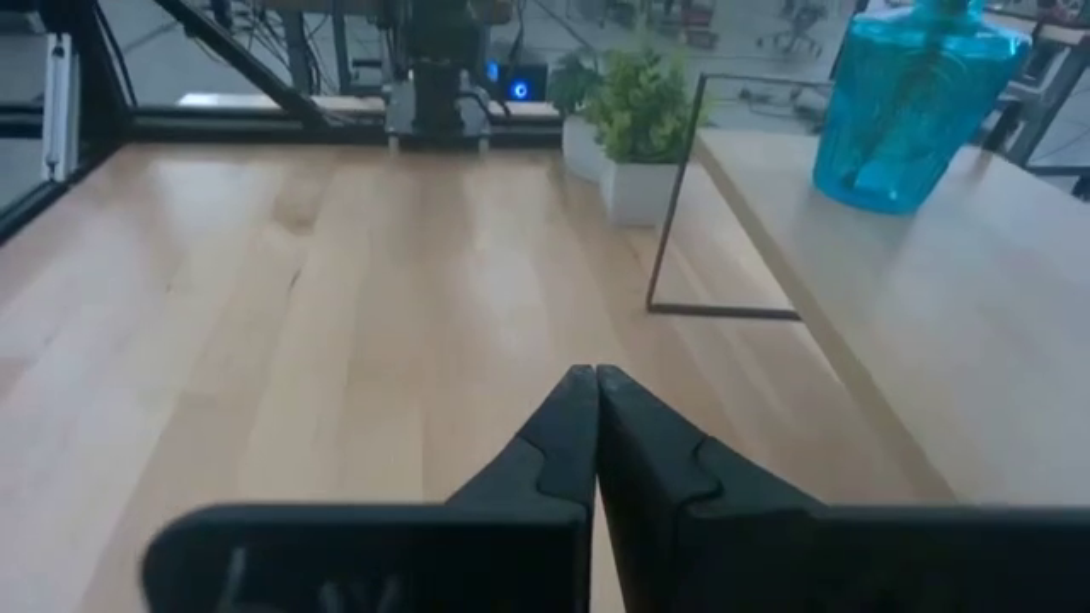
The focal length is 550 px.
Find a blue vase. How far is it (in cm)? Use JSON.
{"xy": [929, 62], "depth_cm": 23.1}
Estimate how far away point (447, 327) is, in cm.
39.6
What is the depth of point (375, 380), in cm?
34.7
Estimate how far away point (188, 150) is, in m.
0.606
